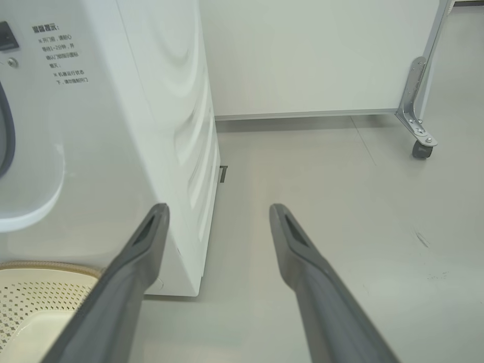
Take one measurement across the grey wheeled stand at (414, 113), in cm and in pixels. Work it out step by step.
Actual size ≈ 26.1 cm
Opposite edges: (409, 70), (420, 158)
Size in the image = √((420 − 409)² + (158 − 70)²) = 89 px
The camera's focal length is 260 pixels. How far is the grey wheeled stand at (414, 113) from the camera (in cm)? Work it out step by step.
Distance = focal length × actual size / size in the image = 260 × 26.1 / 89 = 76.2 cm
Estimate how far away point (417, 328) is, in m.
0.422
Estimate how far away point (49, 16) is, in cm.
18.9
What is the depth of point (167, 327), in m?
0.493
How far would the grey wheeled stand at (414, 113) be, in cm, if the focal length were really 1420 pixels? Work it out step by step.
Distance = focal length × actual size / size in the image = 1420 × 26.1 / 89 = 416.4 cm
